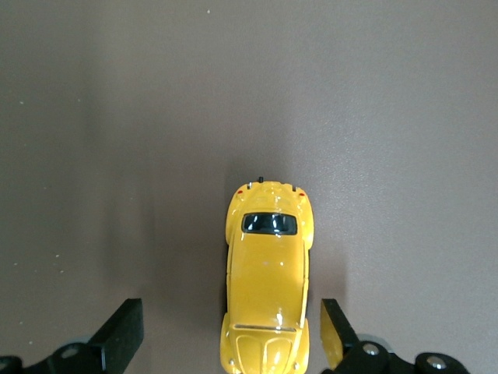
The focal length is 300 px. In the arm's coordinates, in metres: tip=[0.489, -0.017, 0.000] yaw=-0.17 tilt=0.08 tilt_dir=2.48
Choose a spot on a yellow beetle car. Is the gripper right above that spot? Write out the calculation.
Yellow beetle car: pixel (267, 301)
Spot straight below the gripper: (232, 304)
Offset right in the image ≈ 0.020 m
Offset up in the image ≈ 0.013 m
Image right, in the arm's axes = (cos(yaw), sin(yaw)) = (cos(-0.17), sin(-0.17)) = (0.986, -0.169)
Image up, in the arm's axes = (-sin(yaw), cos(yaw)) = (0.169, 0.986)
Move = offset right * image right + offset up * image up = 0.020 * (0.986, -0.169) + 0.013 * (0.169, 0.986) = (0.022, 0.009) m
Target = tip + move = (0.489, -0.017) + (0.022, 0.009) = (0.511, -0.008) m
Distance to move = sqrt(0.022^2 + 0.009^2) = 0.024 m
Lined up (within 0.02 m)? 0.024 >= 0.02, so no
